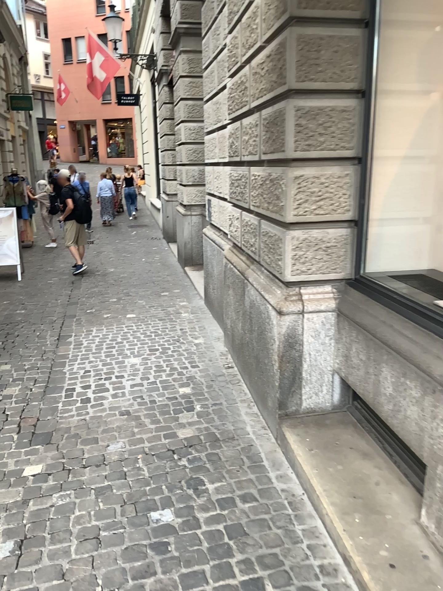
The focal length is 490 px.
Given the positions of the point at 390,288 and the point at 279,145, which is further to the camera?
the point at 279,145

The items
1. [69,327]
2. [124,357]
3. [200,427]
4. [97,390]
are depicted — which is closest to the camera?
[200,427]

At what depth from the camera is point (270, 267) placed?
2.94 m

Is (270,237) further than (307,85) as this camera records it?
Yes

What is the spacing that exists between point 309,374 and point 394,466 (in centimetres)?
66

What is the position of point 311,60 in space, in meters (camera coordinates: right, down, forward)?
(0.45, -1.13, 2.41)

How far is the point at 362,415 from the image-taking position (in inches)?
102

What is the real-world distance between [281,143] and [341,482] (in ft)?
5.68

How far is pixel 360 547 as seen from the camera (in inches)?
72.2

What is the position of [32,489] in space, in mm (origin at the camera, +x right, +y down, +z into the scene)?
(-927, 987, 2414)

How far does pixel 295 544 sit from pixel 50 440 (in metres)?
1.61

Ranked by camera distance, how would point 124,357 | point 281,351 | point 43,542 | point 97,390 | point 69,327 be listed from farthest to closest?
point 69,327, point 124,357, point 97,390, point 281,351, point 43,542

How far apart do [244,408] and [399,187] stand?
1.67 m

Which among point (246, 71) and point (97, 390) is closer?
point (246, 71)

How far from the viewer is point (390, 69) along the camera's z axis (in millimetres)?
2502

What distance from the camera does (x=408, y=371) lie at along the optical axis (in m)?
1.97

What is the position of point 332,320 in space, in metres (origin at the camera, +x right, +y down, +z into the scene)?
(0.60, 0.17, 2.64)

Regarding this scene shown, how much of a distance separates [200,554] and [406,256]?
1870mm

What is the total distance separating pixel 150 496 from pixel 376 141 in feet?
6.97

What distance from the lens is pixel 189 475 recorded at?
249 centimetres

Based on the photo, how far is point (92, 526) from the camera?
6.98 feet

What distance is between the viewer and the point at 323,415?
274 cm

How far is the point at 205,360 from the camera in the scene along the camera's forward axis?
4.05 metres
